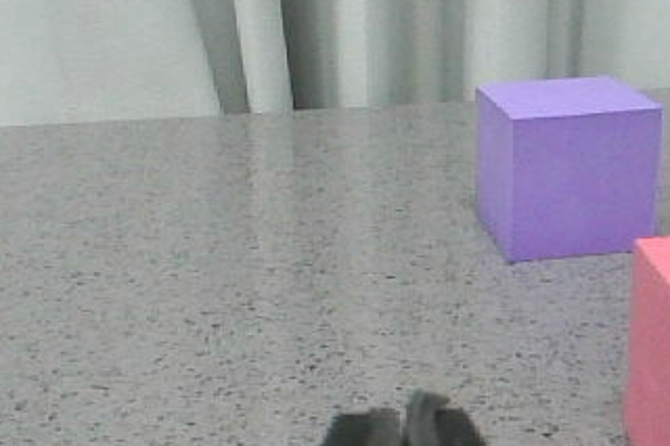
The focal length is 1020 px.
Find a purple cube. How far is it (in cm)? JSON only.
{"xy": [570, 145], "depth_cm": 39.6}
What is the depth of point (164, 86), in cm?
63.8
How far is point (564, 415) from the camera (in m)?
0.303
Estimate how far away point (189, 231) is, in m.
0.455
